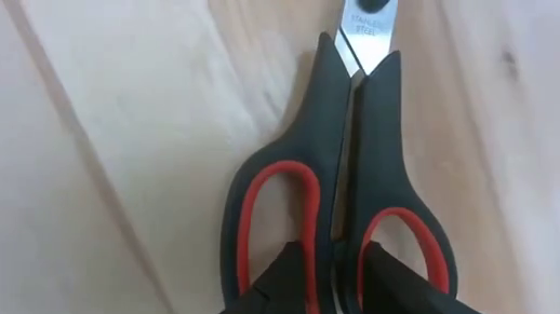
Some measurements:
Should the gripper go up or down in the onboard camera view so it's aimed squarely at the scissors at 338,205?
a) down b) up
b
